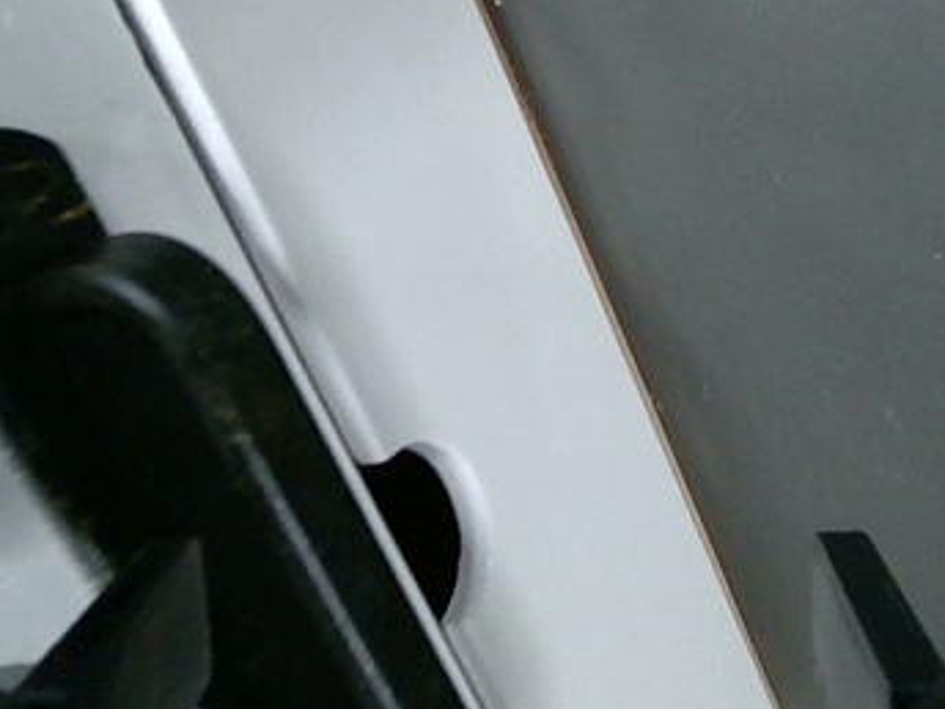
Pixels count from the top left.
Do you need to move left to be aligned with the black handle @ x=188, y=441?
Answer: Yes.
